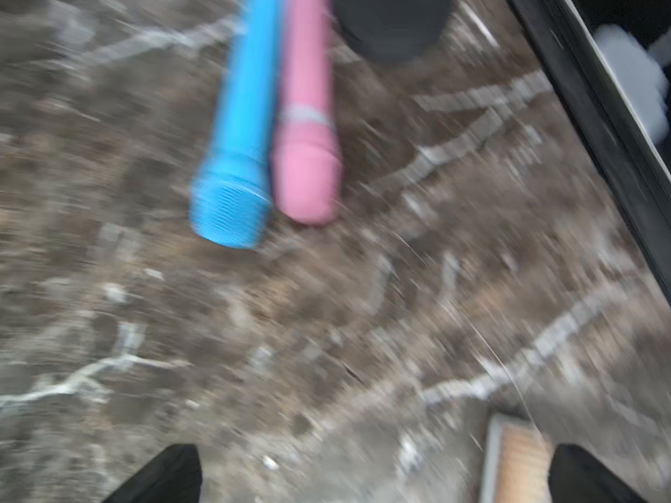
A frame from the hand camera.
- lens-to-blurred brush located at (514, 479) distance: 9.6 inches
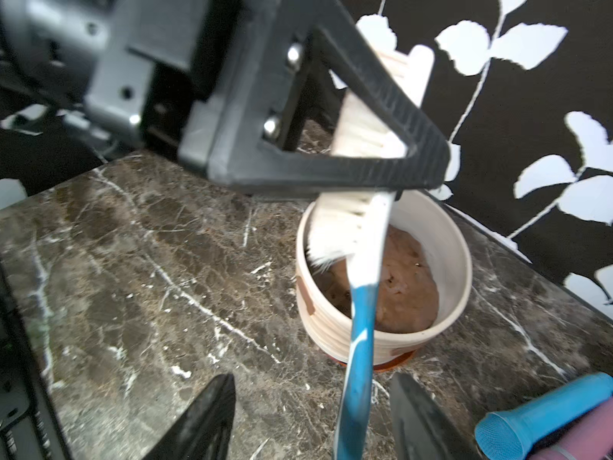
- lens-to-ceramic pot located at (458, 255) distance: 12.0 inches
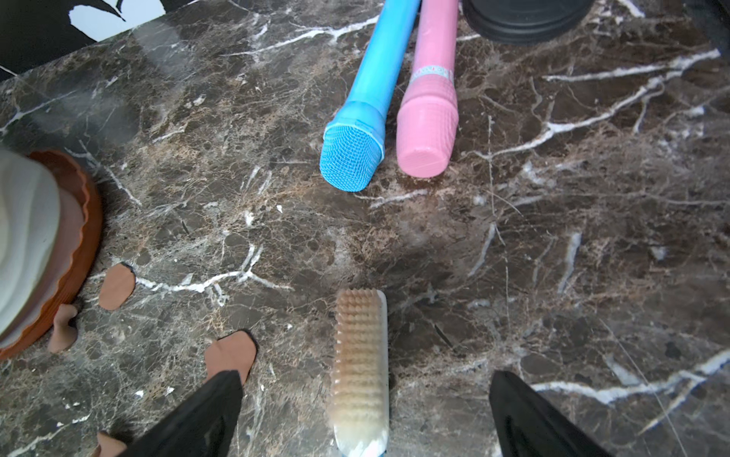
- lens-to-point (133, 113) distance: 12.4 inches
